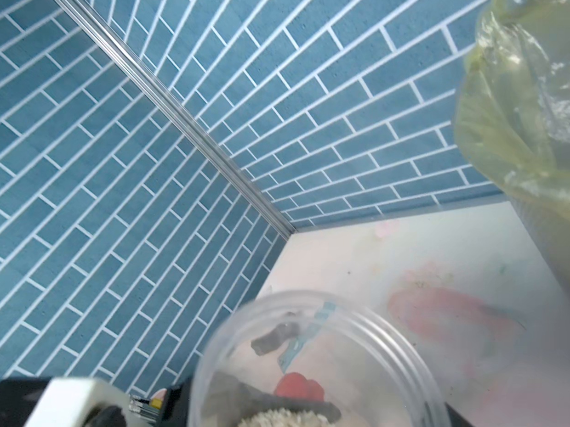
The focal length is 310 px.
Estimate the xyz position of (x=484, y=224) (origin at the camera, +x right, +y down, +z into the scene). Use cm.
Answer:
(30.0, 1.8, 49.0)

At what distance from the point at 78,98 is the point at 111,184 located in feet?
0.57

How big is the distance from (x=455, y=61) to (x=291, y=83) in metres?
0.25

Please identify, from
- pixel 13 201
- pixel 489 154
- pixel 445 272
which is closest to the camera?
pixel 489 154

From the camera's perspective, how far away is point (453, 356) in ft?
1.27

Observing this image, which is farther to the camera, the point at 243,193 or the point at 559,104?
the point at 243,193

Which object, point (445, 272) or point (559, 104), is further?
point (445, 272)

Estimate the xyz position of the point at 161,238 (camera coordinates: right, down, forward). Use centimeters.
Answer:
(-29.0, 5.8, 70.6)

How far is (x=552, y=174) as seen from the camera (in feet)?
0.41

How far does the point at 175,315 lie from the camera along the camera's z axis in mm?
703

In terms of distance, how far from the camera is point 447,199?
58.6cm

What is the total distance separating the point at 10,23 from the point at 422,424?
33.47 inches

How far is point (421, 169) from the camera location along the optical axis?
1.846 ft

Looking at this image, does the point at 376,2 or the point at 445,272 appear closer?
the point at 376,2

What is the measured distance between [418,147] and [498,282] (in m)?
0.23

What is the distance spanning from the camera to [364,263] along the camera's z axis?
601 mm

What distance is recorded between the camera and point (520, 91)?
0.21 m

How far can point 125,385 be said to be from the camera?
620 millimetres

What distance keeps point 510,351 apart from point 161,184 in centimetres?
68.8

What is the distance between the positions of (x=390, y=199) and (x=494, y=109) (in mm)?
460

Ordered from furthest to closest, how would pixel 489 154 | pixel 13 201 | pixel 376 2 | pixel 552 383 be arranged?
pixel 13 201 → pixel 376 2 → pixel 552 383 → pixel 489 154

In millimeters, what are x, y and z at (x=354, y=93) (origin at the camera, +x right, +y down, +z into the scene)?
(109, -175, 516)

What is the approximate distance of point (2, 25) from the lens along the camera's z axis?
22.87 inches
